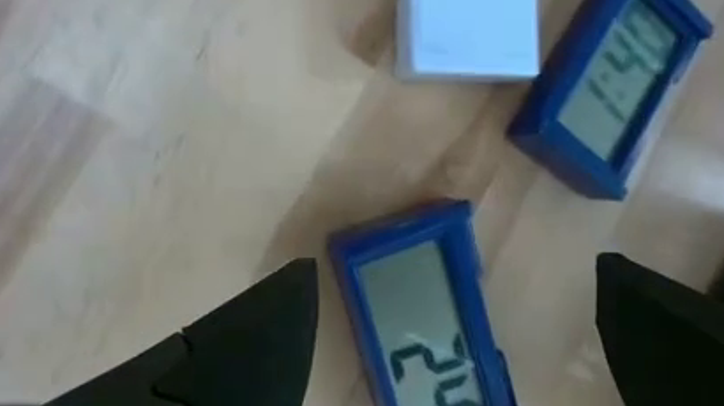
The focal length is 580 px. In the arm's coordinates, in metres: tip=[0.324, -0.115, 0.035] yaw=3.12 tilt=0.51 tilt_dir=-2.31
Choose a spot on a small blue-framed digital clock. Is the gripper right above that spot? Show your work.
Small blue-framed digital clock: pixel (405, 256)
Spot straight below the gripper: (411, 270)
Gap right in the picture ~ -0.002 m
Gap up in the picture ~ 0.003 m
Picture right, in the arm's axes = (cos(yaw), sin(yaw)) = (cos(3.12), sin(3.12)) = (-1.000, 0.022)
Picture up, in the arm's axes = (-sin(yaw), cos(yaw)) = (-0.022, -1.000)
Move = gap right * picture right + gap up * picture up = -0.002 * (-1.000, 0.022) + 0.003 * (-0.022, -1.000) = (0.002, -0.003) m
New position = tip + move = (0.324, -0.115) + (0.002, -0.003) = (0.326, -0.118) m
Length of the move = sqrt(0.002**2 + (-0.003)**2) = 0.004 m
Lined up (within 0.02 m)? 0.004 < 0.02, so yes
